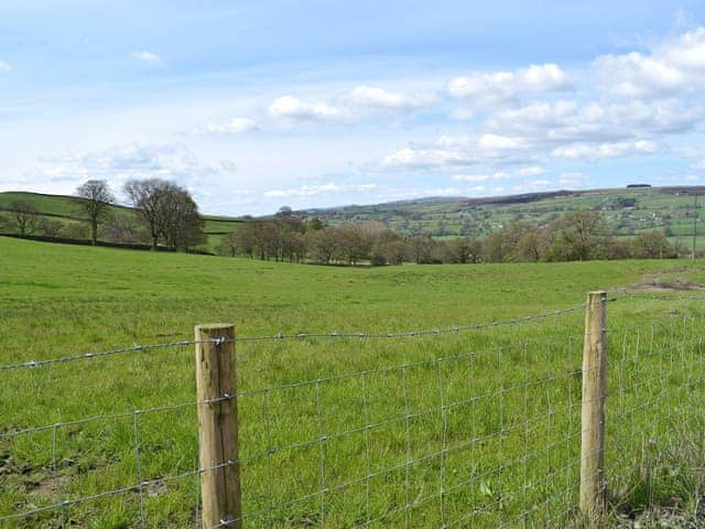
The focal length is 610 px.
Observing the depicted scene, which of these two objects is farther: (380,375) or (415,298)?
(415,298)

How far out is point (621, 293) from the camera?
29.1 m

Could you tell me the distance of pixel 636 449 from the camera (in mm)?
6270

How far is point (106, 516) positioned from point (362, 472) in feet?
7.68

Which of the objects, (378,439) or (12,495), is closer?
(12,495)

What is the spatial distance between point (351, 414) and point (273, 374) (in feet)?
7.88

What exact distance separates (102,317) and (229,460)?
16.8 m

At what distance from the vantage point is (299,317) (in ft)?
67.2

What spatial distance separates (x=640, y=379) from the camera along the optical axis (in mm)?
9297

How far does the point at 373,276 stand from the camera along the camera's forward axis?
166ft

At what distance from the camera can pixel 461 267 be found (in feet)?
186

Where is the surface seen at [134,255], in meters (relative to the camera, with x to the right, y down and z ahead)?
(-21.93, -0.94, 61.31)

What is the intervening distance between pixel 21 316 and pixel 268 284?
2316 centimetres

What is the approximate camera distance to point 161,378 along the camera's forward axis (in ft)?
30.3

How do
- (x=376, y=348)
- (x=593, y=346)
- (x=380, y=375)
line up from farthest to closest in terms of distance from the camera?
1. (x=376, y=348)
2. (x=380, y=375)
3. (x=593, y=346)

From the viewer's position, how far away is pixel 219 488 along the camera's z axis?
3.26m

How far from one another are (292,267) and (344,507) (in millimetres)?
54633

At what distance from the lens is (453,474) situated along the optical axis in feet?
19.6

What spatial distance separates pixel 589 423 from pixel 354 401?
354 centimetres

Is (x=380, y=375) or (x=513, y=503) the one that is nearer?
(x=513, y=503)

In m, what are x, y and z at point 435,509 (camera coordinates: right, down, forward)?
(0.73, 2.14, 5.31)

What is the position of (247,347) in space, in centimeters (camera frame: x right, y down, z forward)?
(-209, 165, 1209)

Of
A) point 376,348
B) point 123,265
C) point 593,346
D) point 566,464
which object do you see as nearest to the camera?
point 593,346
